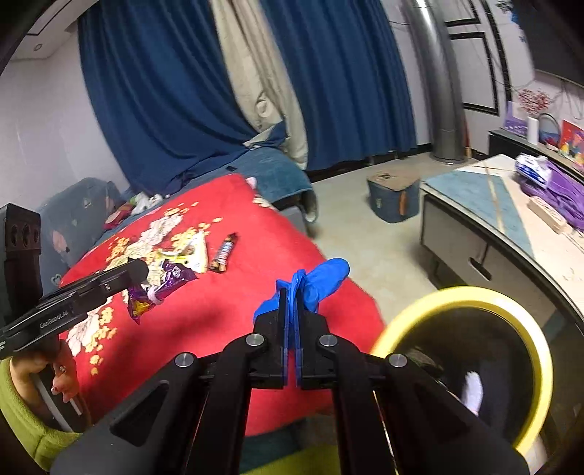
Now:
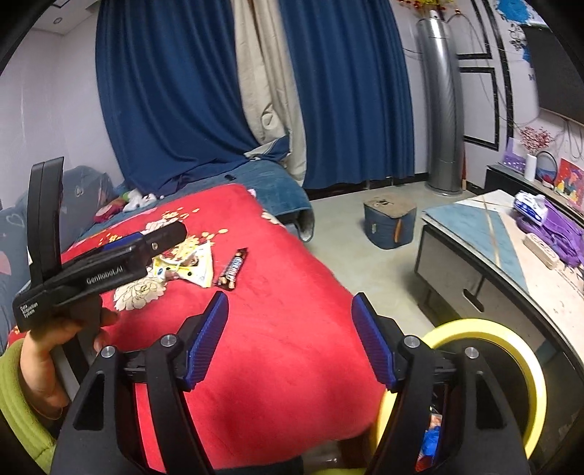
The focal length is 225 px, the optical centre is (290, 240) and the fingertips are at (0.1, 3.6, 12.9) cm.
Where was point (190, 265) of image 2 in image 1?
[187, 254]
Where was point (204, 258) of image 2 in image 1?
[198, 246]
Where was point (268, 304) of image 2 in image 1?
[254, 283]
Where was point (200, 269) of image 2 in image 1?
[196, 256]
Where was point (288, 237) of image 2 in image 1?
[277, 219]
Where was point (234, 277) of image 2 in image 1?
[225, 260]
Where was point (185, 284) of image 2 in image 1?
[183, 272]
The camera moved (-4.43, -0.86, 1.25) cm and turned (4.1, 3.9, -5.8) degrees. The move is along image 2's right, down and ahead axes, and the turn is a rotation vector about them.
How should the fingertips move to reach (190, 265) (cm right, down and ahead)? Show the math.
Same point in image 1: (187, 254)
Lens distortion: small
Corrected for the turn = (187, 254) rotated by (-4.1, -3.9, 5.8) degrees = (165, 259)
Disparity in x = 165 - 190 = -25 px
Pixels from centre = 165 - 290 = -125 px
Depth = (focal length * move right - pixels from centre * move ahead) / disparity = (225 * (-4.43) - (-125) * 1.25) / (-25) = (-996.75 - (-156.25)) / (-25) = -840.5 / (-25) = 33.6 cm
Right of the camera: about -16.1 cm
Down from the camera: about 4.2 cm
Offset = (right, down, depth) - fingertips = (-16.1, 4.2, 33.6) - (0.1, 3.6, 12.9) = (-16.2, 0.6, 20.7) cm
Would closing now pinch that exact spot? no
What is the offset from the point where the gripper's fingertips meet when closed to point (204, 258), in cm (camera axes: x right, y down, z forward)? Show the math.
Same point in image 1: (198, 246)
Lens distortion: small
Corrected for the turn = (198, 246) rotated by (-4.1, -3.9, 5.8) degrees = (178, 252)
Disparity in x = 178 - 204 = -26 px
Pixels from centre = 178 - 290 = -112 px
Depth = (focal length * move right - pixels from centre * move ahead) / disparity = (225 * (-4.43) - (-112) * 1.25) / (-26) = (-996.75 - (-140)) / (-26) = -856.75 / (-26) = 33.0 cm
Right of the camera: about -13.3 cm
Down from the camera: about 2.9 cm
Offset = (right, down, depth) - fingertips = (-13.3, 2.9, 33.0) - (0.1, 3.6, 12.9) = (-13.4, -0.7, 20.1) cm
Would closing now pinch that exact spot? no
